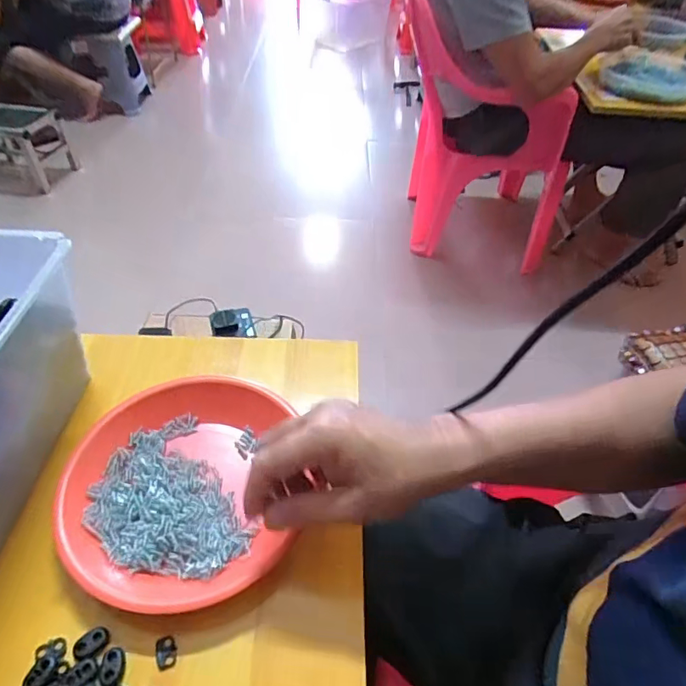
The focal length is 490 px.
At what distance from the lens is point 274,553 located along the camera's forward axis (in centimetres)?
34.2

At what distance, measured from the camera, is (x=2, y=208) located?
1.74 m

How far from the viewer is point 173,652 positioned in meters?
0.33

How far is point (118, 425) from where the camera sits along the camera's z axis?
42.6cm

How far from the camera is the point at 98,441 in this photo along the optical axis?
1.362 ft

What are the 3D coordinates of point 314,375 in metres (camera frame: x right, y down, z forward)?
(-0.031, 0.036, 0.542)

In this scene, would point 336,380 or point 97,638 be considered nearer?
point 97,638

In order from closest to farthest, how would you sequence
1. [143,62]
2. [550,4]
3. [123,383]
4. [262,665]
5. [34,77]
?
[262,665], [123,383], [550,4], [34,77], [143,62]

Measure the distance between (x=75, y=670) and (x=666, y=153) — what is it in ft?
4.64

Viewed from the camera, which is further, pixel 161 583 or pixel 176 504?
pixel 176 504

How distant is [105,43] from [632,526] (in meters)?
2.47

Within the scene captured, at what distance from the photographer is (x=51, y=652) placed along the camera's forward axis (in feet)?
1.06

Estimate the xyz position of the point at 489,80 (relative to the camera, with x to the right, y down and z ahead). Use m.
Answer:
(0.305, -0.547, 1.030)

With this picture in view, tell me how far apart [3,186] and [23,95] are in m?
0.73

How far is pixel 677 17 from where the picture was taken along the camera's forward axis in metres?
1.48

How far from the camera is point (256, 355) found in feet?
1.72

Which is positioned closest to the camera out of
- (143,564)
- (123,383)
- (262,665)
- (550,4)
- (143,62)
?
(262,665)

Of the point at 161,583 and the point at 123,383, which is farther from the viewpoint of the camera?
the point at 123,383

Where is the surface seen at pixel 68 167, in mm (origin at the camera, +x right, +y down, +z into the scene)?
(-974, -622, 1754)

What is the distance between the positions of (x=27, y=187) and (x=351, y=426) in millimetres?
1861

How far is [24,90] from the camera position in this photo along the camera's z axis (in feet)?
6.91

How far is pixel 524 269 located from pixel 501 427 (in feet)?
3.81

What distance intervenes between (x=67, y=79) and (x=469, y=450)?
2.31 m
